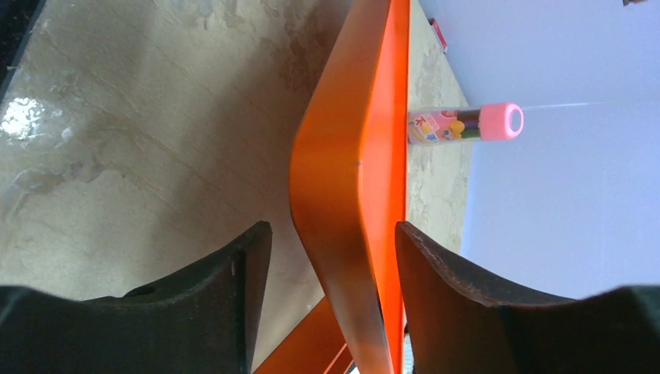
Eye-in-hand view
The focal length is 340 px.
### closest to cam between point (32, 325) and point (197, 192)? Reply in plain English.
Between point (32, 325) and point (197, 192), the one that comes first in depth is point (32, 325).

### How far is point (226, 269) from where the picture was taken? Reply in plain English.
Point (226, 269) appears at a camera distance of 0.090 meters.

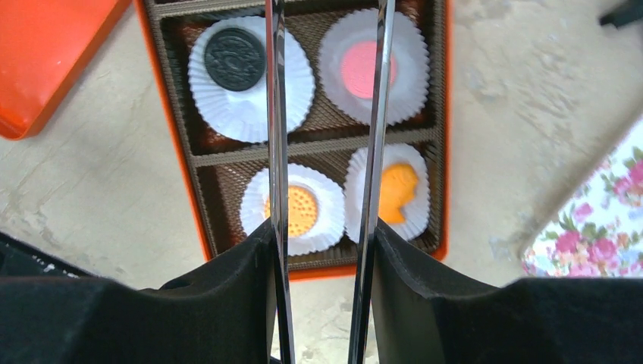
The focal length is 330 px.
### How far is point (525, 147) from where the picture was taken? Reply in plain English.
Point (525, 147) appears at a camera distance of 0.299 meters.

